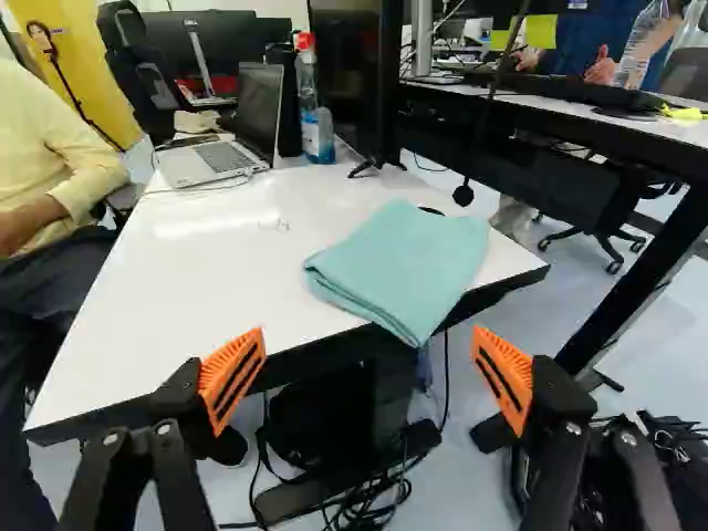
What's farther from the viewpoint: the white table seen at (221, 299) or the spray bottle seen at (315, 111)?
the spray bottle

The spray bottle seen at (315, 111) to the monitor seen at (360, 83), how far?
approximately 14.7 cm

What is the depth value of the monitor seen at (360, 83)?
approximately 54.2 cm

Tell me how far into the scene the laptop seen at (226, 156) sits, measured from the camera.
approximately 71.7 cm

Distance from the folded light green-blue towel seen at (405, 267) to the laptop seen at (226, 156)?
approximately 64.3 cm

